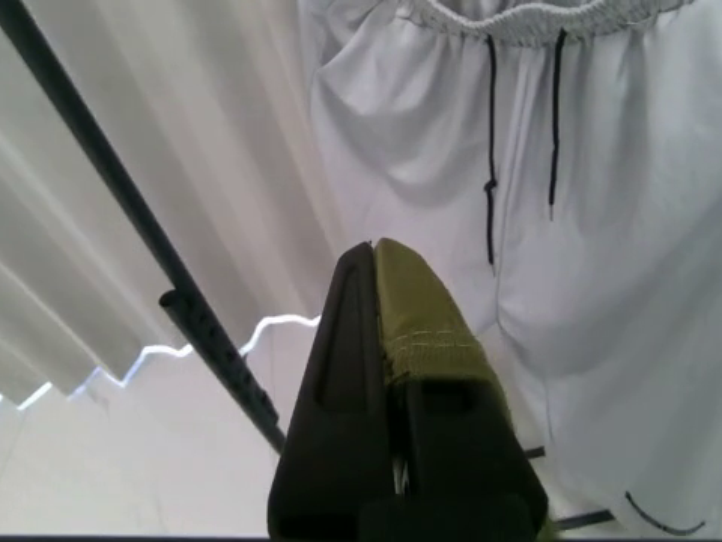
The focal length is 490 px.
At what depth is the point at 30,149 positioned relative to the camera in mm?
955

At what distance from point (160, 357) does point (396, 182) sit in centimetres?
114.4

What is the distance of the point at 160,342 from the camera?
4.548ft

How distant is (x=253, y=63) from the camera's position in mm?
923

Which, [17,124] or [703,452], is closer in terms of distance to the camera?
[703,452]

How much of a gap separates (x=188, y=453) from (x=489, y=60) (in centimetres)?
114.4

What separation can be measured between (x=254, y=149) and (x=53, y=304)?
685mm

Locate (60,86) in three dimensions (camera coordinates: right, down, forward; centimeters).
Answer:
(-22.7, -14.0, 35.3)

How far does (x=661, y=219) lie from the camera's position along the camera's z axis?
354mm

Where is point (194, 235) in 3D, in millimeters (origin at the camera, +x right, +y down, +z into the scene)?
(-402, -85, 1150)

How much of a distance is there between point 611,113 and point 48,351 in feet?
4.85

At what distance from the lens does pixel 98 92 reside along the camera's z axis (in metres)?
0.90

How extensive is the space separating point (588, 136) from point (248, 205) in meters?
0.88

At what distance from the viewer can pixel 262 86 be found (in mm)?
956

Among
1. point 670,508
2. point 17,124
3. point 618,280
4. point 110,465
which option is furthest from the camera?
point 110,465

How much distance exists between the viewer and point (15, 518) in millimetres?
1154

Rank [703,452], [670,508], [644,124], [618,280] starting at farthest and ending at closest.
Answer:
1. [670,508]
2. [703,452]
3. [618,280]
4. [644,124]

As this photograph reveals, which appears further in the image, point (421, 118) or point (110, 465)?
point (110, 465)

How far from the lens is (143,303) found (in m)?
1.27

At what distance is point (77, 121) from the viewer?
1.211 ft

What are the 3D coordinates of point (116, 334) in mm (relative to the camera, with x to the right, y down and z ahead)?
(-694, 182, 1334)

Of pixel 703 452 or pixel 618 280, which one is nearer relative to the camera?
pixel 618 280

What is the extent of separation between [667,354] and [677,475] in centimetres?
19.4
